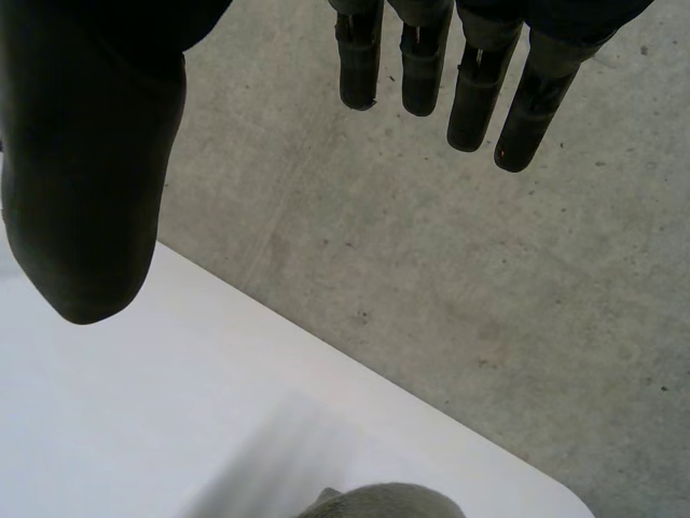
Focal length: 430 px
If I'm looking through this camera, how far away is the point at [563, 304]?
[a] 288 millimeters
[b] 132 millimeters
[c] 627 millimeters
c
The point at [343, 393] closer than the point at [284, 493]?
[a] Yes
[b] No
b
If I drew a straight line from the point at [674, 281] to the point at [384, 142], how long would it be?
[a] 455 millimeters
[b] 295 millimeters
[c] 704 millimeters
[d] 1088 millimeters
a
Report the depth value at the point at [294, 87].
[a] 450 millimeters
[b] 681 millimeters
b
